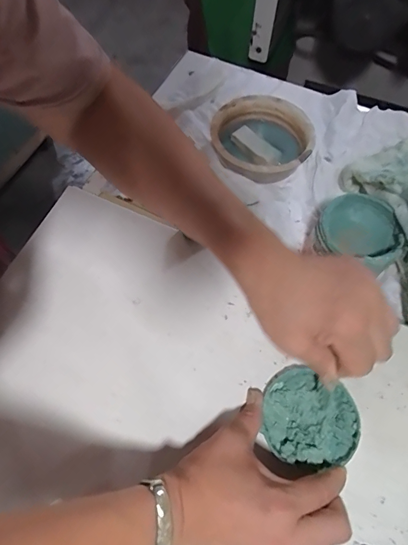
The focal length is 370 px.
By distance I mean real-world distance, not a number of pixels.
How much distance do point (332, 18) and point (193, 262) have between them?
2.761 ft

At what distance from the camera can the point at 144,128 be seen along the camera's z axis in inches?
11.40

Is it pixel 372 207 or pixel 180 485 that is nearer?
pixel 180 485

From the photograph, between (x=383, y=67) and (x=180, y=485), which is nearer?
(x=180, y=485)

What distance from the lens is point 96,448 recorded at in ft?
1.025

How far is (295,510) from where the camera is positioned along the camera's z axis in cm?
25.2

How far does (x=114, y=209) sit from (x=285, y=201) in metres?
0.203

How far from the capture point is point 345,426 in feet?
1.033

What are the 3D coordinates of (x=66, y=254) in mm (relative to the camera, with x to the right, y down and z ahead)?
(-147, -19, 390)

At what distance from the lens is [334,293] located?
0.811 feet

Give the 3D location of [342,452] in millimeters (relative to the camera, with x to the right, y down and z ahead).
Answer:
(116, 150, 307)

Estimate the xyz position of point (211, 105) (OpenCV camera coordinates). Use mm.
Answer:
(11, -242, 532)

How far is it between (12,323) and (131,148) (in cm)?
20.5

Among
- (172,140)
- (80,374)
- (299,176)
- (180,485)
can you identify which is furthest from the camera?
(299,176)

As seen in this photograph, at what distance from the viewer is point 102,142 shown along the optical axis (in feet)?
0.991

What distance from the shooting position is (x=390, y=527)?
0.959ft

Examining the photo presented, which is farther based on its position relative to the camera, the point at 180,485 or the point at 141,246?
the point at 141,246

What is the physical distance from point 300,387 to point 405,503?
11.9 centimetres

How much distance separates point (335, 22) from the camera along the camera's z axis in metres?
0.879

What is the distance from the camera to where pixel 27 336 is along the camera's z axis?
0.350 meters

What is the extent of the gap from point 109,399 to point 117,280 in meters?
0.116

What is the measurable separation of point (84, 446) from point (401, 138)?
1.756 ft

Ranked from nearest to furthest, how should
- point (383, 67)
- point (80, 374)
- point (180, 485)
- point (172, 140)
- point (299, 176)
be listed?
point (180, 485), point (172, 140), point (80, 374), point (299, 176), point (383, 67)
